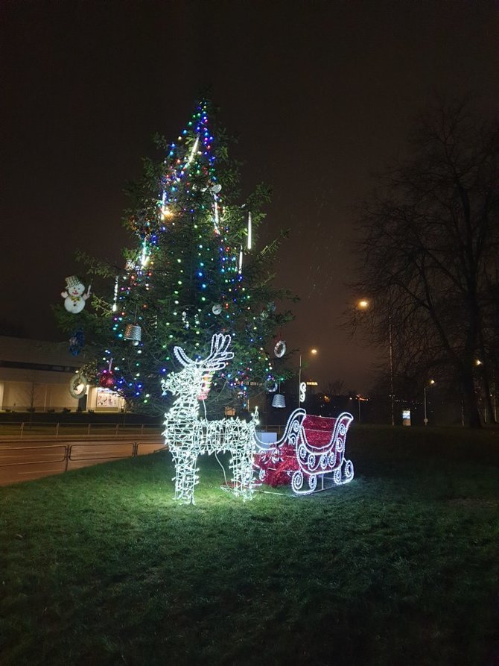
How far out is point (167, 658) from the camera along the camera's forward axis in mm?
3645

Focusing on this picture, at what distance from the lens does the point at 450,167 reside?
712 inches

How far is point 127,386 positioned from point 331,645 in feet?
27.4

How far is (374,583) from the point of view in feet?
15.0

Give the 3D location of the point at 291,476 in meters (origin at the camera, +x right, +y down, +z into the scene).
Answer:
(0.92, 3.15, 10.31)

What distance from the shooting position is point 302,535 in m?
6.37

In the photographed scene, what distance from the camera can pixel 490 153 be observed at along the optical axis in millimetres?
16859

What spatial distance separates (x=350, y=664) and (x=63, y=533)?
14.8 ft

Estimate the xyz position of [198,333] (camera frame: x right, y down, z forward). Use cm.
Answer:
(-111, 0, 1026)

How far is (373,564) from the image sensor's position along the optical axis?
16.8 feet

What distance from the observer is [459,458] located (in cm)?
1316

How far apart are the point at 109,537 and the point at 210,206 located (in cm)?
822

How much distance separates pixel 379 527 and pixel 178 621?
3.62 metres

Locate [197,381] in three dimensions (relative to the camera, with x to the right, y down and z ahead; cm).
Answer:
(-92, 86, 837)

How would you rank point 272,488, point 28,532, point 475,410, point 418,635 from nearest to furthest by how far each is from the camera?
point 418,635
point 28,532
point 272,488
point 475,410

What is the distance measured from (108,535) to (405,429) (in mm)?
13368

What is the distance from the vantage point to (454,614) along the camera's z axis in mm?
3924

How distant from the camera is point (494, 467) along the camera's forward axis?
1180 centimetres

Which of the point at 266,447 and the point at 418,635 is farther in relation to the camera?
the point at 266,447

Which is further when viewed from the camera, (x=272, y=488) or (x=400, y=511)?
(x=272, y=488)

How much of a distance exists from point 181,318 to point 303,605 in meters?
7.02

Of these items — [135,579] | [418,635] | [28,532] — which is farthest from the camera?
[28,532]

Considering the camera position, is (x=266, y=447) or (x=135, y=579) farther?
(x=266, y=447)
